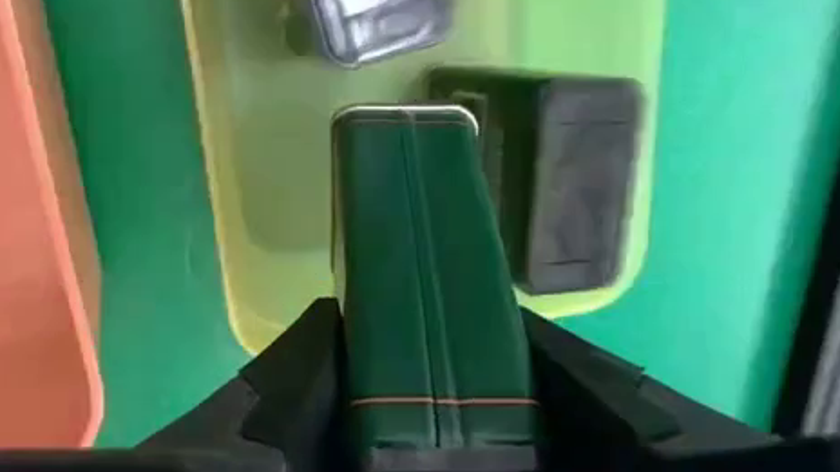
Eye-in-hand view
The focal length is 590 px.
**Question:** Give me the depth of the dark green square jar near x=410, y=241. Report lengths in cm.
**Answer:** Estimated at 9.5 cm.

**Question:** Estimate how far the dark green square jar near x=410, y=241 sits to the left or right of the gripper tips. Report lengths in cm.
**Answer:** 0.4 cm to the left, more or less.

